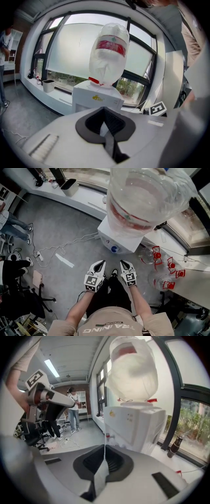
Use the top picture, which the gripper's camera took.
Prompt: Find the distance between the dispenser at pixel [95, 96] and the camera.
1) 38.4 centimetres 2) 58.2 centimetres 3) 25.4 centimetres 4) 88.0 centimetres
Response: 3

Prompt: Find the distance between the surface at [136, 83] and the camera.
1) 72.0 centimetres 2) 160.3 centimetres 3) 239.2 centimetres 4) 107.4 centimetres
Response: 4

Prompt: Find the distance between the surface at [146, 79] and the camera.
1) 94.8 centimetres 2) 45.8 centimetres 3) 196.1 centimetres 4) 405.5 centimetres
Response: 1

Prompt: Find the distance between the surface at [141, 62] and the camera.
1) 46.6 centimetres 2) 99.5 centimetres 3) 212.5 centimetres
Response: 2

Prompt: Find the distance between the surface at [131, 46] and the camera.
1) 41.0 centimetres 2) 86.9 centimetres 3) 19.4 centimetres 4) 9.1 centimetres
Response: 2

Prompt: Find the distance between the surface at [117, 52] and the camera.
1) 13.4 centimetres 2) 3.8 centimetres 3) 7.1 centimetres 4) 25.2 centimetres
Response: 4

